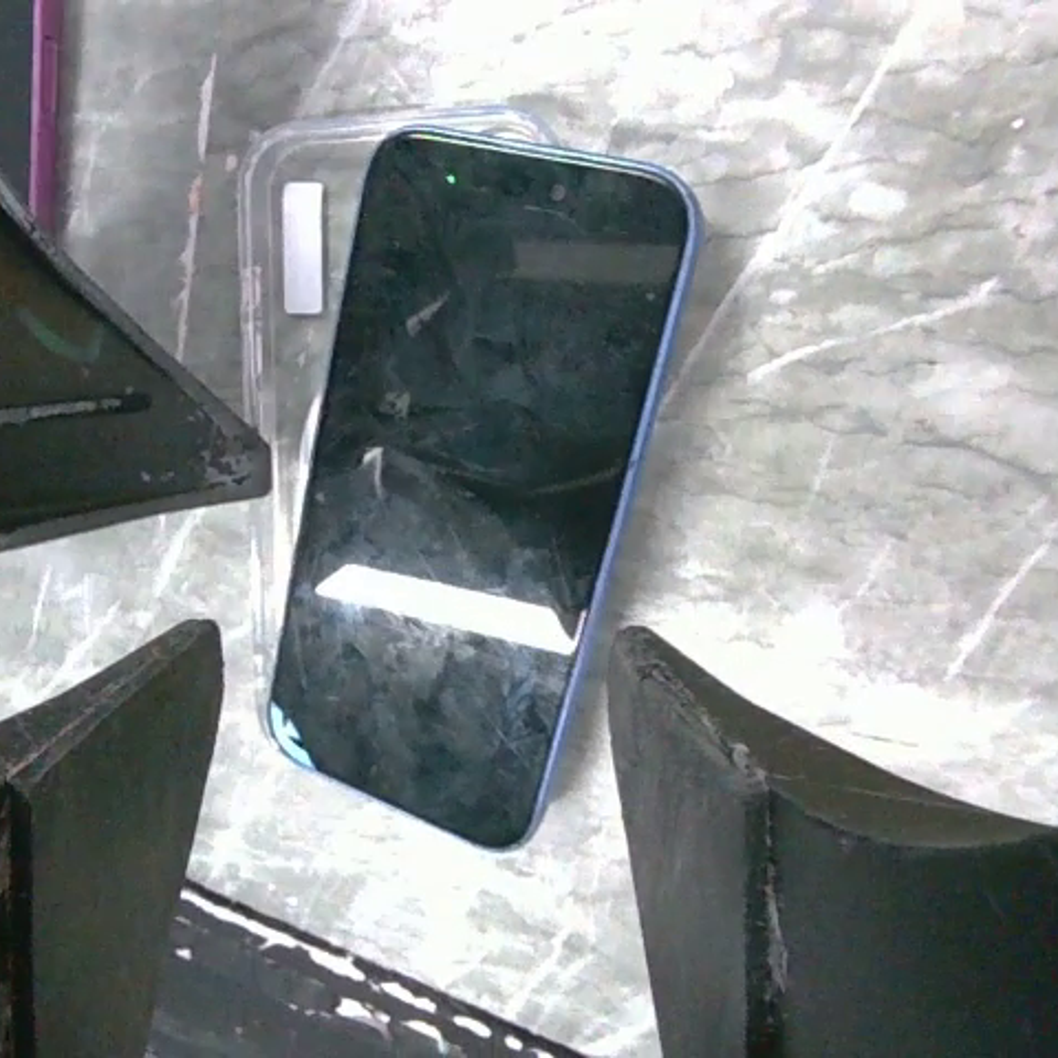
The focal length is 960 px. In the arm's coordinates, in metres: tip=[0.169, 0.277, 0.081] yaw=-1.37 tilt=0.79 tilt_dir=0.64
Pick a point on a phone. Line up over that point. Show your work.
Phone: pixel (521, 254)
Going straight down, the gripper lands at: (532, 571)
Error right in the image ≈ -0.003 m
Error up in the image ≈ 0.065 m
Image right, in the arm's axes = (cos(yaw), sin(yaw)) = (cos(-1.37), sin(-1.37)) = (0.199, -0.980)
Image up, in the arm's axes = (-sin(yaw), cos(yaw)) = (0.980, 0.199)
Move = error right × image right + error up × image up = -0.003 × (0.199, -0.980) + 0.065 × (0.980, 0.199) = (0.063, 0.016) m
Goal = tip + move = (0.169, 0.277) + (0.063, 0.016) = (0.232, 0.293) m
Length of the move = √(0.063² + 0.016²) = 0.065 m
Lined up before moving (within 0.02 m)? 0.065 ≥ 0.02, so no
